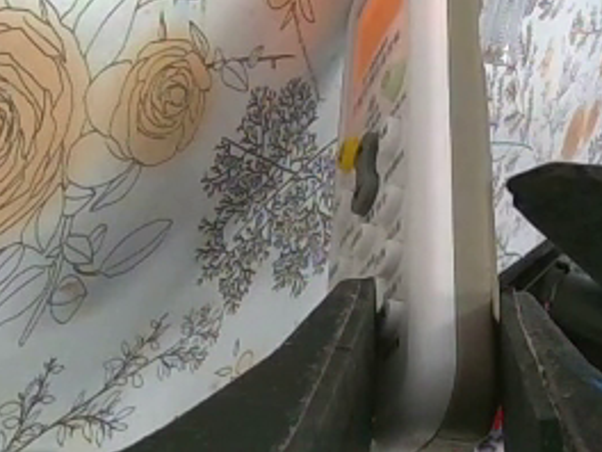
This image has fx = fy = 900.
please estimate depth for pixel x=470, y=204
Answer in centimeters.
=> 14.9
